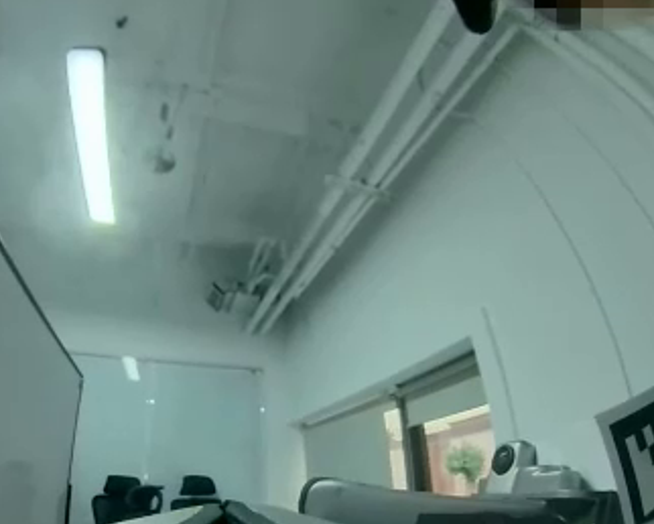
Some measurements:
Camera distance of pixel (49,222)?
A) 3.7 feet
B) 8.1 feet
B

Camera distance of pixel (366,366)?
A) 4.2 feet
B) 20.2 feet
C) 7.1 feet
D) 12.0 feet
C

Camera distance of pixel (151,238)?
A) 2.5 feet
B) 9.9 feet
C) 4.9 feet
D) 1.2 feet
B

Camera distance of pixel (248,313)?
A) 10.9 feet
B) 18.0 feet
A

Camera distance of pixel (185,202)?
A) 5.4 feet
B) 9.1 feet
B

Camera distance of pixel (354,191)?
A) 7.0 feet
B) 52.7 feet
C) 26.9 feet
D) 13.7 feet
A

